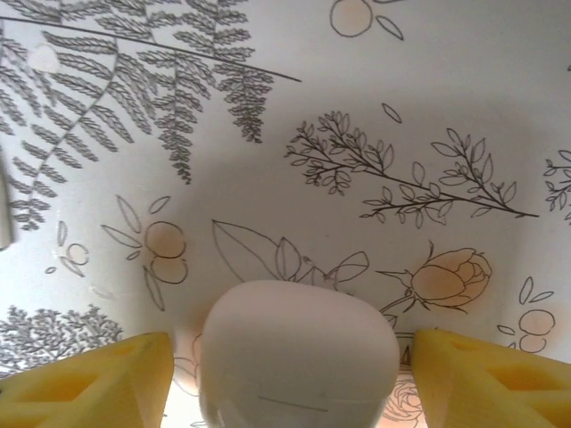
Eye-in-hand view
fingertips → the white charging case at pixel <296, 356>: 0.8 in.
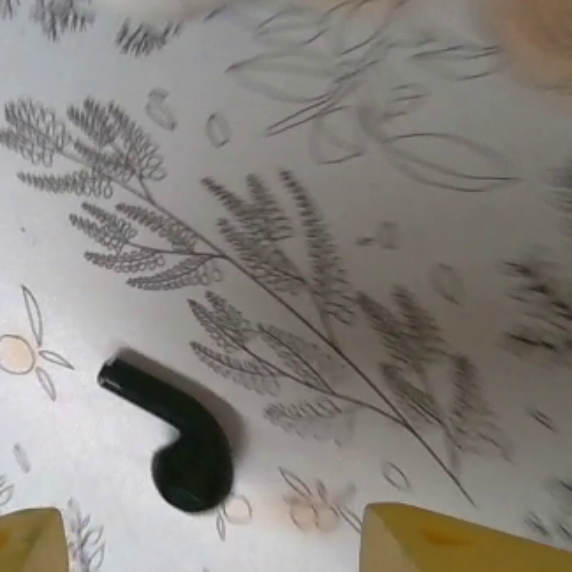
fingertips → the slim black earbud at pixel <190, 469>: 1.5 in.
